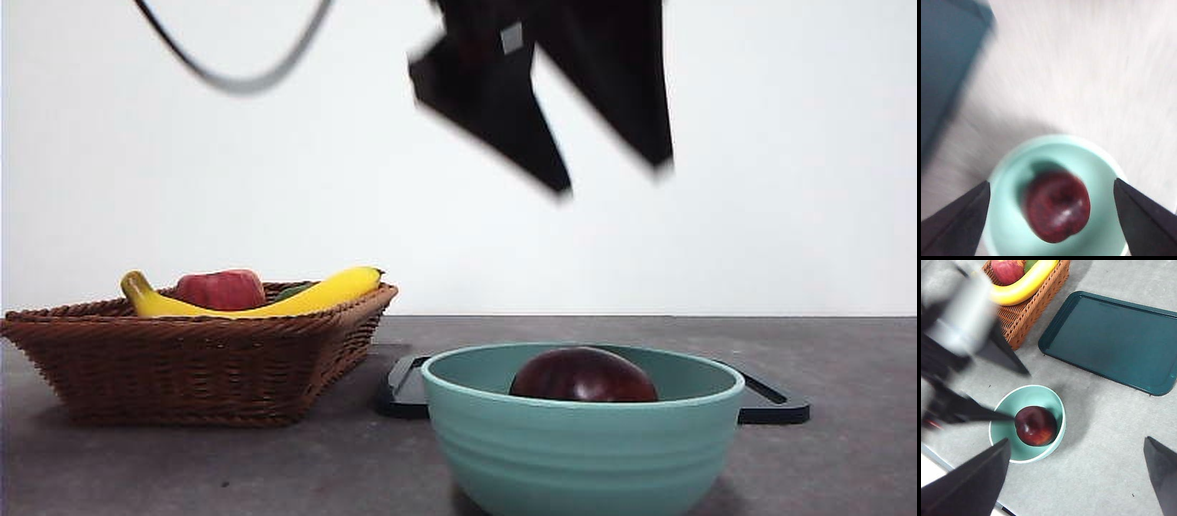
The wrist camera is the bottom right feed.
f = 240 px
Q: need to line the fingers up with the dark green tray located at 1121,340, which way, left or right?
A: right
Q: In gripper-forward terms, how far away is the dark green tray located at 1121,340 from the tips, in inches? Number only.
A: 13.2
